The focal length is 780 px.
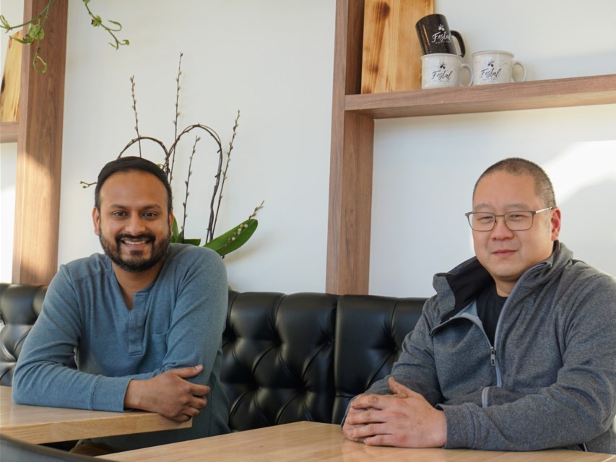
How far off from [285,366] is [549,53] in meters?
1.24

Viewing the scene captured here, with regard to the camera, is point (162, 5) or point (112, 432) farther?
point (162, 5)

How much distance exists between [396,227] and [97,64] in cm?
166

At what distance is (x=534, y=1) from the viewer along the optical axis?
2374mm

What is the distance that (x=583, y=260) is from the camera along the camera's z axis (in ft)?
7.44

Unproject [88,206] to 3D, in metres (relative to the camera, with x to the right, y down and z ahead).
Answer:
(-0.97, -0.11, 3.44)

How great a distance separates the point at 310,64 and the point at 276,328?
1039 mm

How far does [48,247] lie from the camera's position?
3452 mm

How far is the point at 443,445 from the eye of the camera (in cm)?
142

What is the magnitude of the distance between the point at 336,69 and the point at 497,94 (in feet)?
1.89

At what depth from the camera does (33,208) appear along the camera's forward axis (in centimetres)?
340

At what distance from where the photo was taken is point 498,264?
1765mm

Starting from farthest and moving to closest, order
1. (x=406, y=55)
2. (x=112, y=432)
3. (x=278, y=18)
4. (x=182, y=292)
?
(x=278, y=18), (x=406, y=55), (x=182, y=292), (x=112, y=432)

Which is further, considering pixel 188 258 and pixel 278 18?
pixel 278 18

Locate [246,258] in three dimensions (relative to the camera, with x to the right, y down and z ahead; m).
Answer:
(-0.23, 0.11, 2.95)

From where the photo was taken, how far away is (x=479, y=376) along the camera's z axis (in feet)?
5.78

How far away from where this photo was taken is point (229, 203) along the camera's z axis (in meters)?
3.03

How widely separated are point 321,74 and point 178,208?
83 centimetres

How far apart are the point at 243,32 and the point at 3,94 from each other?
1308mm

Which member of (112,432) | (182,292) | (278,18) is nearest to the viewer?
(112,432)

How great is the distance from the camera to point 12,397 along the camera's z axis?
1.89 metres

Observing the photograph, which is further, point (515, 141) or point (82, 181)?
point (82, 181)

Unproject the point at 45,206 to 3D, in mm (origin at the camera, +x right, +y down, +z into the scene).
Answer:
(-1156, -110, 3444)
